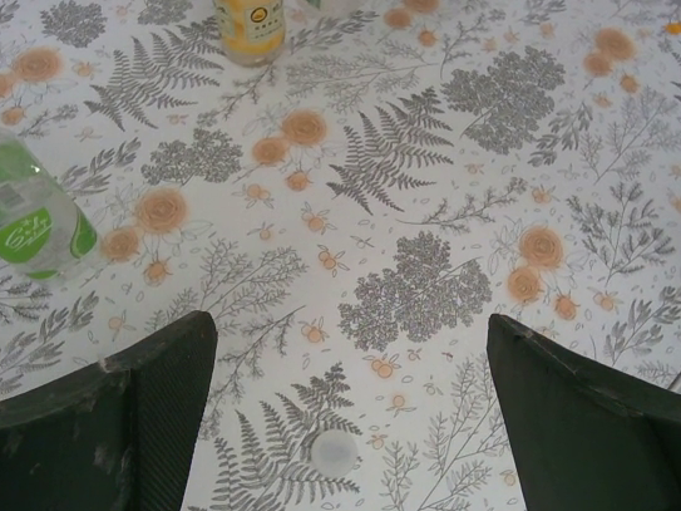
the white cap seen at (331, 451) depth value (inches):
14
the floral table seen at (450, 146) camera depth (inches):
18
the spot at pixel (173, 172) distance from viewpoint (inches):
17
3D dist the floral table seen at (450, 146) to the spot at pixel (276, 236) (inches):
7
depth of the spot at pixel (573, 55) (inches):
21
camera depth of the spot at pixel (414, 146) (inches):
18
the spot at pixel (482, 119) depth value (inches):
19
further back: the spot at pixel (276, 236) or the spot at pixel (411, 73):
spot at pixel (411, 73)
